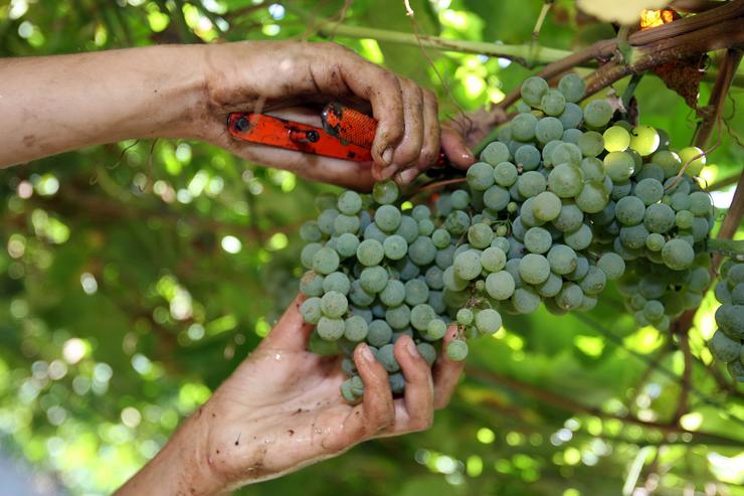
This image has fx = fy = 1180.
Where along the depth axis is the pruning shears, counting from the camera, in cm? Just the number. 67.3
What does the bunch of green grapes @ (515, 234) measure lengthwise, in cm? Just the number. 21.3
